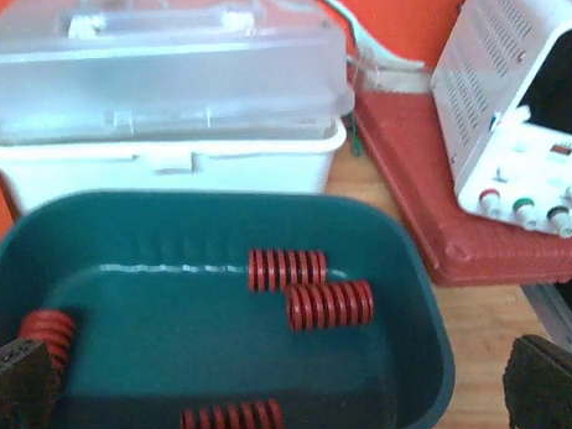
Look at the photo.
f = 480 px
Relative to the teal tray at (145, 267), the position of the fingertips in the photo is lower.
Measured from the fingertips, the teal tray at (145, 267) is 0.27 metres away.
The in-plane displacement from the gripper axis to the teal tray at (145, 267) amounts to 0.10 metres left and 0.13 metres down.
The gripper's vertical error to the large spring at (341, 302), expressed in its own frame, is 0.13 metres down.
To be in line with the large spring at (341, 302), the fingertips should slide 0.04 metres right.
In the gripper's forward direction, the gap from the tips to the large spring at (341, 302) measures 0.17 metres.
